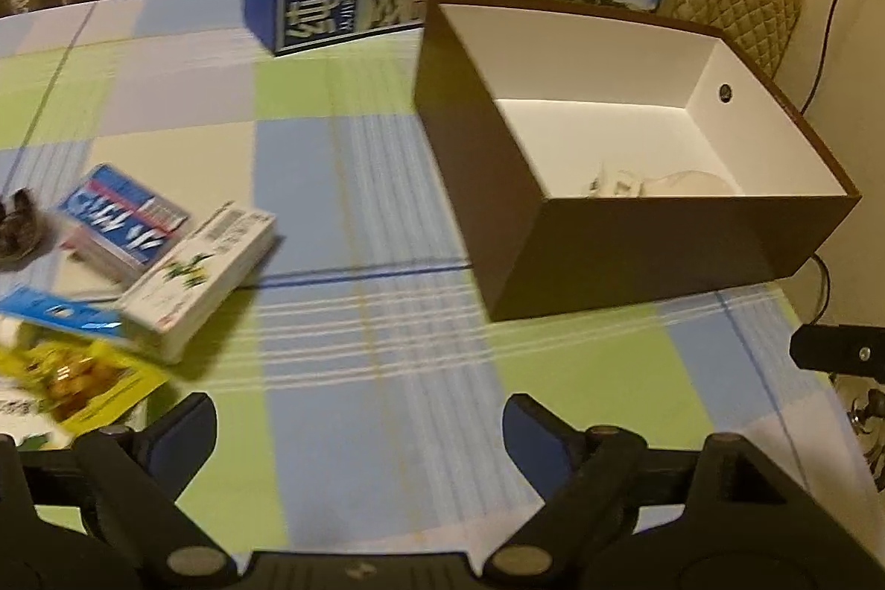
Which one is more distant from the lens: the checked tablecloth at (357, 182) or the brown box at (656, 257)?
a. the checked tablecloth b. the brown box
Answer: a.
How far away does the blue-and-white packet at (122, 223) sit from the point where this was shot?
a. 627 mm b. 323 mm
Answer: b.
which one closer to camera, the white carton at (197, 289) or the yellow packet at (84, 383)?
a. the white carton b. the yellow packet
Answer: b.
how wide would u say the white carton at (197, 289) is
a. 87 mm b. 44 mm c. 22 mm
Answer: b.
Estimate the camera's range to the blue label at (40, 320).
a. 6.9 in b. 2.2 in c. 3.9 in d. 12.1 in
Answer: d.
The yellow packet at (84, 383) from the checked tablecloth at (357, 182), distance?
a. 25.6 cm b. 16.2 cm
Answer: a.
